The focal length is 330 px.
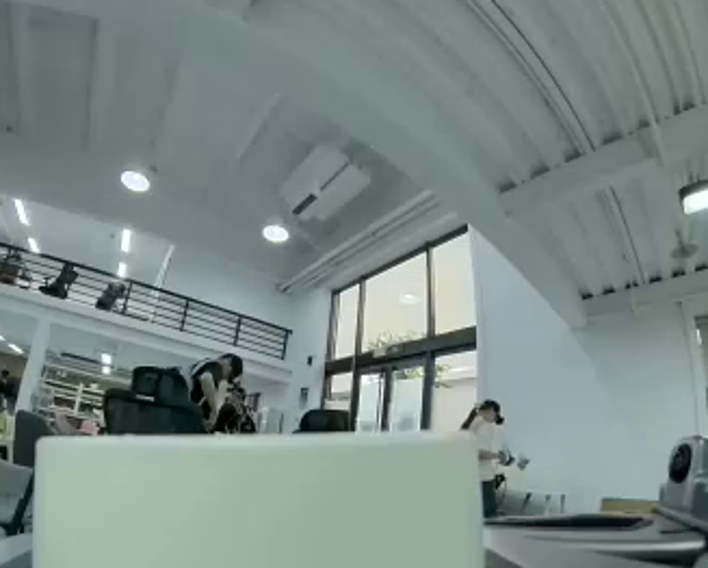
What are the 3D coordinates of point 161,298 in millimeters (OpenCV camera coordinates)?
(-3854, 150, 5901)

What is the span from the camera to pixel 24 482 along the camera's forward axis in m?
0.595

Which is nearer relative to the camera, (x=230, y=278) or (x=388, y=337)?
(x=388, y=337)

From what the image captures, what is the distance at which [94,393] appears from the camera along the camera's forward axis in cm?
458.6

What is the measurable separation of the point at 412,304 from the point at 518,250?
3259 mm

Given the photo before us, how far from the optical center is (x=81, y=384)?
4.483 metres

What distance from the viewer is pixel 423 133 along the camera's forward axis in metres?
1.744

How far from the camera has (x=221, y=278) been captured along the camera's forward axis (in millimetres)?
6845

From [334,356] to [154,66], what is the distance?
590.9 cm

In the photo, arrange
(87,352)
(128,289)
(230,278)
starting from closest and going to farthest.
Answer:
1. (87,352)
2. (128,289)
3. (230,278)

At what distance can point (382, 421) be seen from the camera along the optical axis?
5.066 m

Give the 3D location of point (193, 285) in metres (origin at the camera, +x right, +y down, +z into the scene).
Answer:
(-3.359, -0.083, 6.460)

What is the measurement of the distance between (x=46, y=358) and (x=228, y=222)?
15.542 feet

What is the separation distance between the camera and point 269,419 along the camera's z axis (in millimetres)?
6041

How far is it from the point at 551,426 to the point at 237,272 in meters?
6.349

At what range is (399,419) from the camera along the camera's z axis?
4899 millimetres

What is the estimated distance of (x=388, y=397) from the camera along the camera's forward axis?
5.227m

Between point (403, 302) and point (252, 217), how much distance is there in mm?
3537

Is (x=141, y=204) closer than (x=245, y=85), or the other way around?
(x=245, y=85)

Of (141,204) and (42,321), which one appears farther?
(141,204)

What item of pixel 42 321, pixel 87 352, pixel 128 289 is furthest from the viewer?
pixel 128 289

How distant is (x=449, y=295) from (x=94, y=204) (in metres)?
6.684

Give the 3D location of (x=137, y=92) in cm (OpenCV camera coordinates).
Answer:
(-314.6, -328.9, 432.8)
